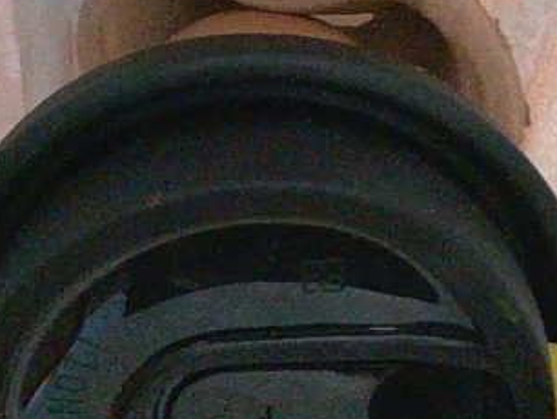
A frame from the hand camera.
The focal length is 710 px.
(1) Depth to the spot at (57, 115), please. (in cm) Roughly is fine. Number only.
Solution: 8
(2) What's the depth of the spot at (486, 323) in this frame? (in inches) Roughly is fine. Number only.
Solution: 3
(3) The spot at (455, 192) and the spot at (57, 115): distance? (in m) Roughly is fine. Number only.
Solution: 0.05
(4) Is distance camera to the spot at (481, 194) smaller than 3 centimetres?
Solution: No.
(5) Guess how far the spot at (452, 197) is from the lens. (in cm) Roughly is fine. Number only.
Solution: 8
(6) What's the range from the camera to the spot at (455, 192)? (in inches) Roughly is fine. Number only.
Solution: 3
